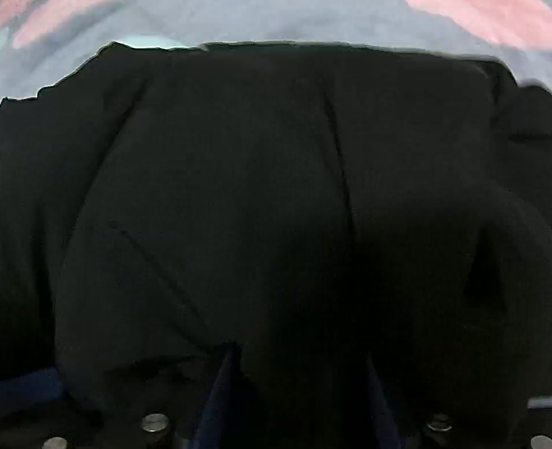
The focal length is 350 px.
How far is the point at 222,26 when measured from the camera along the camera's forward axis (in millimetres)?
266

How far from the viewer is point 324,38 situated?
0.234 m

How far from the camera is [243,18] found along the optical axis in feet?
0.867

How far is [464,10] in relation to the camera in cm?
22.9

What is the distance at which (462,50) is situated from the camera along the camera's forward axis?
209mm

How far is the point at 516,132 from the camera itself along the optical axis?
162 millimetres

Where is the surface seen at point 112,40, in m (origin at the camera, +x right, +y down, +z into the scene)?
(-0.171, -0.194, 0.303)

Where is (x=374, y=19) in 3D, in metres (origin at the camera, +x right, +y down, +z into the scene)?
(0.073, -0.162, 0.236)

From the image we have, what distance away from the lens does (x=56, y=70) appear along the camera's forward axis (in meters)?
0.312

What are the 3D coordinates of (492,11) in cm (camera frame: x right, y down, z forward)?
(18.1, -19.5, 22.5)

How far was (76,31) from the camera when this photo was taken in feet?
1.129

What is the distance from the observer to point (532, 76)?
19.0cm
